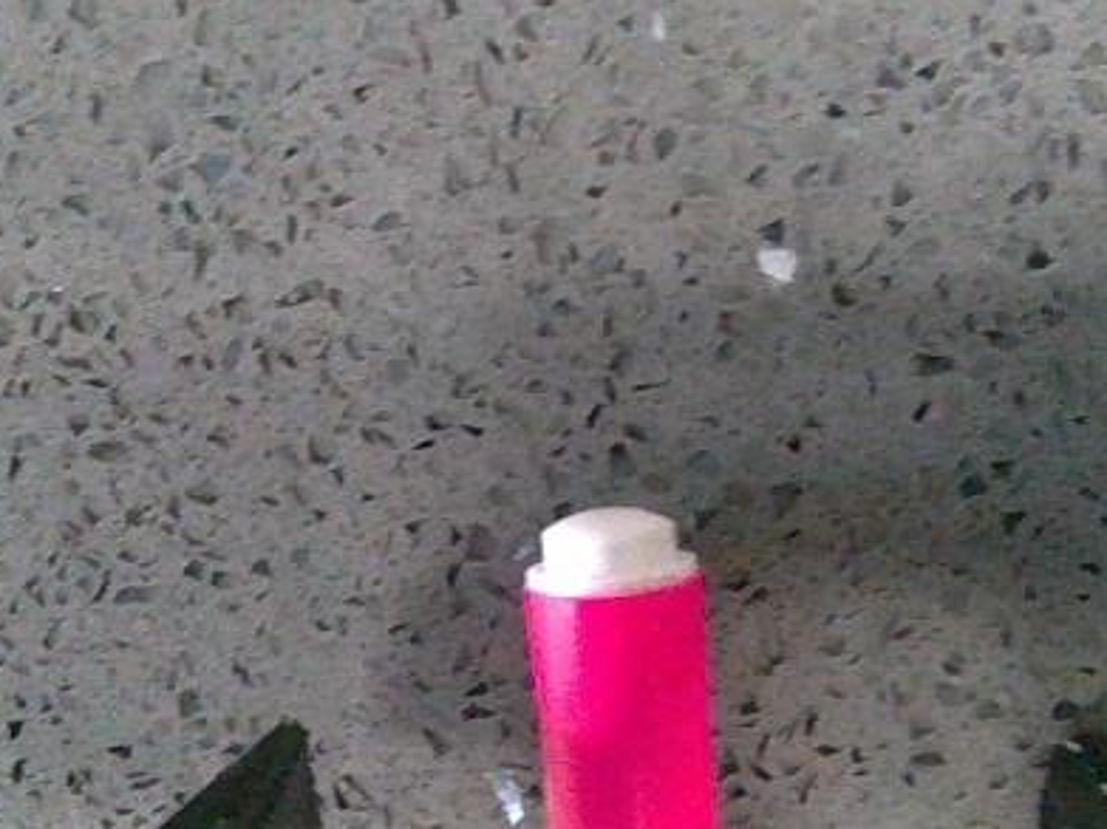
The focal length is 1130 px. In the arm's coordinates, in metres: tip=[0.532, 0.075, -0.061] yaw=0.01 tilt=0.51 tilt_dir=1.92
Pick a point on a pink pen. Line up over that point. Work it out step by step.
Pink pen: at (615, 621)
Where the gripper would land: (658, 761)
Error right in the picture ~ -0.004 m
Error up in the picture ~ 0.014 m
Picture right, in the arm's axes = (cos(yaw), sin(yaw)) = (cos(0.01), sin(0.01)) = (1.000, 0.010)
Picture up, in the arm's axes = (-sin(yaw), cos(yaw)) = (-0.010, 1.000)
Move = error right * picture right + error up * picture up = -0.004 * (1.000, 0.010) + 0.014 * (-0.010, 1.000) = (-0.004, 0.014) m
New position = tip + move = (0.532, 0.075) + (-0.004, 0.014) = (0.528, 0.089) m
Length of the move = sqrt((-0.004)**2 + 0.014**2) = 0.015 m
Lined up before the move (within 0.02 m)? 0.015 < 0.02, so yes
